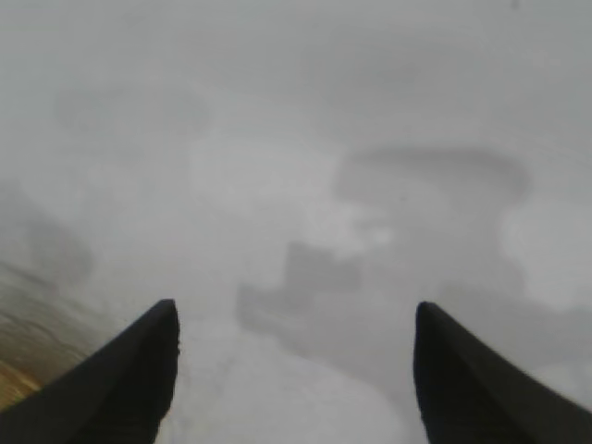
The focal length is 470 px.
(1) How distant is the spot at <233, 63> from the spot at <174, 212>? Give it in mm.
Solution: ~84 millimetres.
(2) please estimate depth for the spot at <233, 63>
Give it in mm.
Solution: ~246 millimetres.
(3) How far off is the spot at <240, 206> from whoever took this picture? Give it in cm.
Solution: ~24.1 centimetres.
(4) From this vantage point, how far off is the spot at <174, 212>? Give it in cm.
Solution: ~25.0 centimetres.
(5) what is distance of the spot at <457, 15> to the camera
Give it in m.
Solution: ~0.218 metres.
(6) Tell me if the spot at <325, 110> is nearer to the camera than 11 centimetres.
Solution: No.
